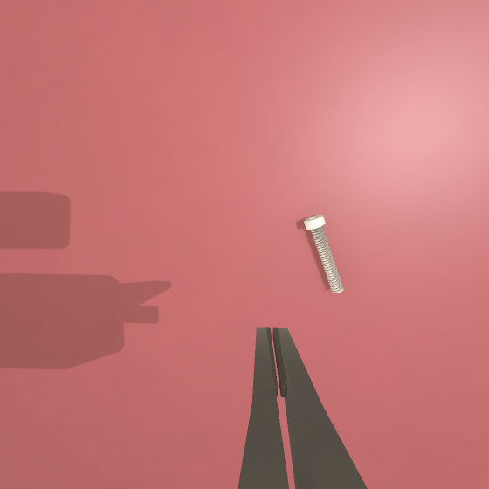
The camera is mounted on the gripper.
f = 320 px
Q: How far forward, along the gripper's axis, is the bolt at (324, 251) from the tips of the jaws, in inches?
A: 4.6 inches.
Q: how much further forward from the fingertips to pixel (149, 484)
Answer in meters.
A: 0.131 meters.
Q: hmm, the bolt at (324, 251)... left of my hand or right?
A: Right.
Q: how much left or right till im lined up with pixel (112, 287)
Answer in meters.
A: 0.126 meters left.
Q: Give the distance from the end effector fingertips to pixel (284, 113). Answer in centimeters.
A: 16.9 centimeters.
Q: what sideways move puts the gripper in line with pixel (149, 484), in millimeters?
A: 109 millimeters left.
